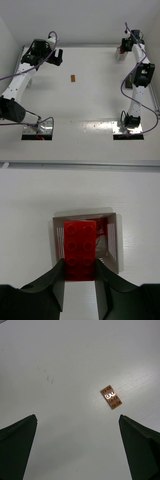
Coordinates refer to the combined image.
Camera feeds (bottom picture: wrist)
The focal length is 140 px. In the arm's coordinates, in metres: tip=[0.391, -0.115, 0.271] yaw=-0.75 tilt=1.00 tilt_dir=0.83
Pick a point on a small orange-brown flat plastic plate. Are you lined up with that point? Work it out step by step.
Small orange-brown flat plastic plate: pixel (112, 396)
Spot straight below the gripper: (82, 419)
Offset right in the picture ≈ 0.084 m
Offset up in the picture ≈ 0.062 m
Picture right, in the arm's axes = (cos(yaw), sin(yaw)) = (cos(-0.75), sin(-0.75)) = (0.732, -0.682)
Picture up, in the arm's axes = (-sin(yaw), cos(yaw)) = (0.682, 0.732)
Move = offset right · picture right + offset up · picture up = 0.084 · (0.732, -0.682) + 0.062 · (0.682, 0.732) = (0.104, -0.012) m
Target = tip + move = (0.391, -0.115) + (0.104, -0.012) = (0.495, -0.127) m
Length of the move = √(0.104² + (-0.012)²) = 0.105 m
Lined up (within 0.02 m)? 0.105 ≥ 0.02, so no
